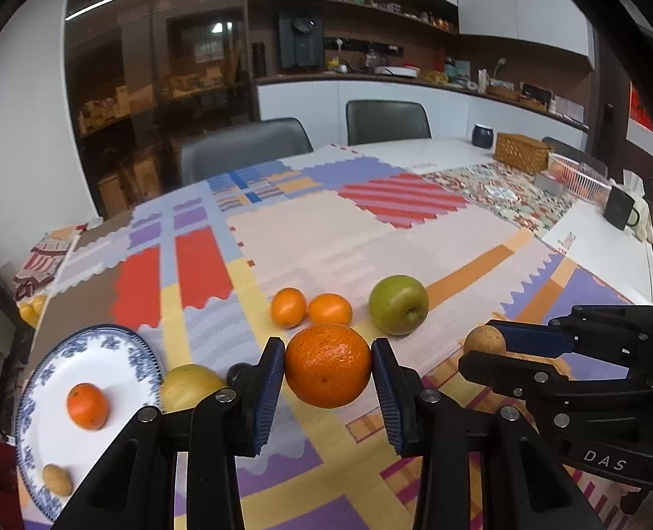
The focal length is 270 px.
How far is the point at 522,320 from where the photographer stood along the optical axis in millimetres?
217

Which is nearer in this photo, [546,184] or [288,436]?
[288,436]

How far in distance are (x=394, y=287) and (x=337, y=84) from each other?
124.2 cm

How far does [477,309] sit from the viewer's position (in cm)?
23.3

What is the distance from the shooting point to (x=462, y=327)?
8.61 inches

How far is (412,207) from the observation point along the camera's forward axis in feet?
1.33

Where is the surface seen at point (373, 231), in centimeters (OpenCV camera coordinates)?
(6.1, -4.4, 35.1)

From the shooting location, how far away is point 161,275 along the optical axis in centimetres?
29.7

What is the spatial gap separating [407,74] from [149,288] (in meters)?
1.57

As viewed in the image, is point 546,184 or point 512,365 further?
point 546,184

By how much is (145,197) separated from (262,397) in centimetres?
137.7

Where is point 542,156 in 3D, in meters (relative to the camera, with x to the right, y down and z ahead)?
(0.669, -0.346, 0.596)

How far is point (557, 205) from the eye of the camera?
0.45 metres

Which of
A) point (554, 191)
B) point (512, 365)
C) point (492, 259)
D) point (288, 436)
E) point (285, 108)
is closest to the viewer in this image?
point (512, 365)

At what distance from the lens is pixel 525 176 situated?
597 millimetres

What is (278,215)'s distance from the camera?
1.317 ft

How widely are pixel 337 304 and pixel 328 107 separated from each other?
1206 mm

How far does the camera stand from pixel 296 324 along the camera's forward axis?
0.22 metres

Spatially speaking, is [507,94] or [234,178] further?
[507,94]

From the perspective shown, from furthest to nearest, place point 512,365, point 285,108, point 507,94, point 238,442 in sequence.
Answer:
point 507,94
point 285,108
point 512,365
point 238,442

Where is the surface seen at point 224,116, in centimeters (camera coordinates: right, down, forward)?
(-50.0, -73.7, 113.4)

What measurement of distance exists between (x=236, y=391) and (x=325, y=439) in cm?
10.8

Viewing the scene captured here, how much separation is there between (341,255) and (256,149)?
0.50 m
